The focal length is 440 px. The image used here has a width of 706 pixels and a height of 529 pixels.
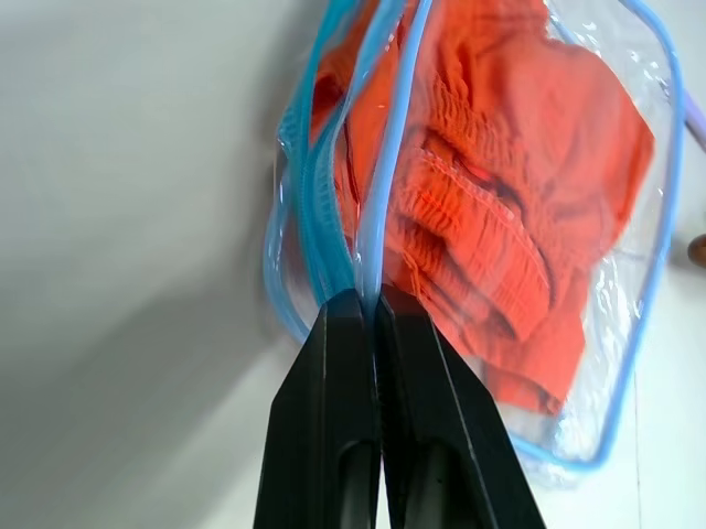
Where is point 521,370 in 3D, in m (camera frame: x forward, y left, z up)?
(0.172, -0.069, -0.042)

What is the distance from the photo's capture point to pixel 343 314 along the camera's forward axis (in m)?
0.078

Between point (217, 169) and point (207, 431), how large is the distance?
0.089m

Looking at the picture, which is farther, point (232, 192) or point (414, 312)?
point (232, 192)

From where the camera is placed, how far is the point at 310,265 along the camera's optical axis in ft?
0.347

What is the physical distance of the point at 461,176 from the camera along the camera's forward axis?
0.460ft

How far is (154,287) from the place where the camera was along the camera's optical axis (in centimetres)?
13.7

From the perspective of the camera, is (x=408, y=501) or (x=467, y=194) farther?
(x=467, y=194)

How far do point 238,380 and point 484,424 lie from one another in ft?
0.330

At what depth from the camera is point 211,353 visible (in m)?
0.141

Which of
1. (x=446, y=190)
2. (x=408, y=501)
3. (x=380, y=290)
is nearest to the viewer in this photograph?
(x=408, y=501)

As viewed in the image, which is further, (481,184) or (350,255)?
(481,184)

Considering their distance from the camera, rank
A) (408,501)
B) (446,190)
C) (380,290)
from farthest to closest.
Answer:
(446,190)
(380,290)
(408,501)

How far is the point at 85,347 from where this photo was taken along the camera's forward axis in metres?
0.121

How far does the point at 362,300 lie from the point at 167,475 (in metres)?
0.088

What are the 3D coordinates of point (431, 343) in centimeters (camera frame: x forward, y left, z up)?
(7.2, -1.4, -1.3)

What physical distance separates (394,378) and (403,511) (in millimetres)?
20

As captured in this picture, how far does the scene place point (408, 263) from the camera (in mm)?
132

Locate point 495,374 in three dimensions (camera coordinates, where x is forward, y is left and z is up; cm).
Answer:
(16.7, -5.7, -4.2)

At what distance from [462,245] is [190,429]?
0.102 metres

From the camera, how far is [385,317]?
0.079 metres

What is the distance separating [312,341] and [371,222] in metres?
0.037

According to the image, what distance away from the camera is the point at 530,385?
177mm
